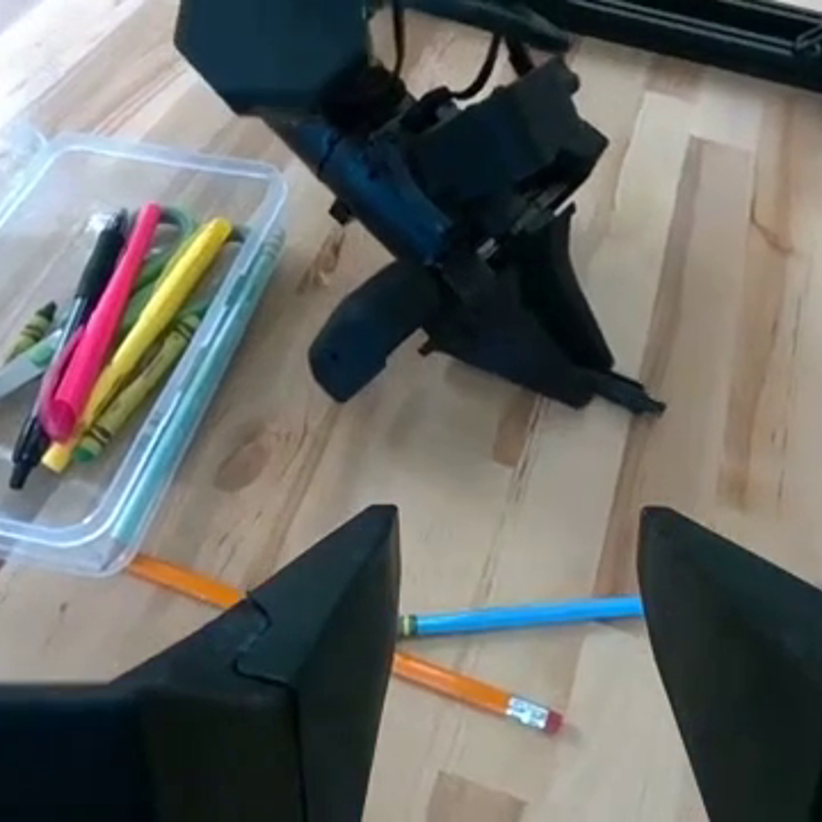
Say whether the orange pencil at (149,569) is left of the gripper. True or false?
True

What's the forward offset of the pink pen at (62,409) from the fingertips along the tool axis?
0.185 meters

Say the move that gets the fingers lined up with the yellow pen at (195,259).
0.136 meters to the left, then 0.007 meters up

Determine if the end effector, advanced 0.2 meters along its pointing direction, would still be short of the orange pencil at (149,569). True or false?
False

What is the distance that the fingertips are from the blue pencil at (571,613)?
0.187 meters

How far must I translate sideways so my jaws align with the pink pen at (62,409)?
0.173 meters to the left

